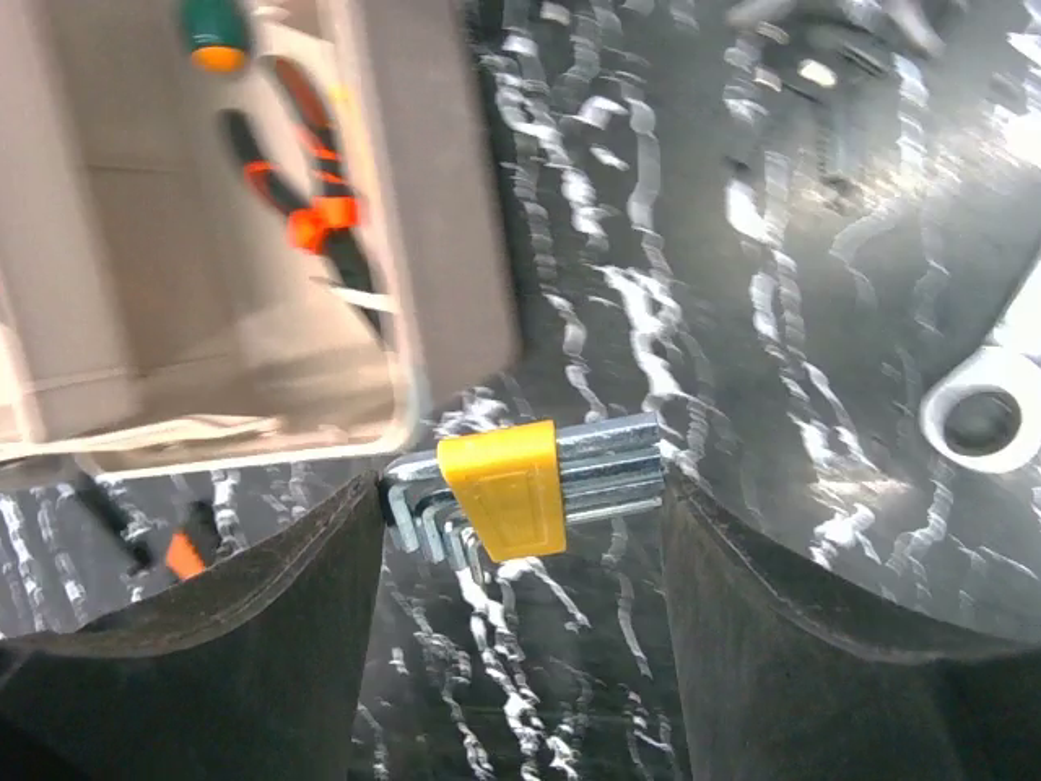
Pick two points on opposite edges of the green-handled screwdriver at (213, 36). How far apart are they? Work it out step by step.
True span ≈ 2.9 cm
Edges: (186, 36), (251, 36)
Apparent span = 251 − 186 = 65 px
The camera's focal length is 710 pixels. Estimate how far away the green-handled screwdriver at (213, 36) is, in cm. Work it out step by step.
Distance = focal length × true span / apparent span = 710 × 2.9 / 65 = 31.7 cm
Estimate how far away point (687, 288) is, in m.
0.278
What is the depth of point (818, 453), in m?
0.274
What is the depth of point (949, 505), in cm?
26.0
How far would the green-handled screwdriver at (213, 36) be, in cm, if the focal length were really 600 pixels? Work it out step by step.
Distance = focal length × true span / apparent span = 600 × 2.9 / 65 = 26.8 cm
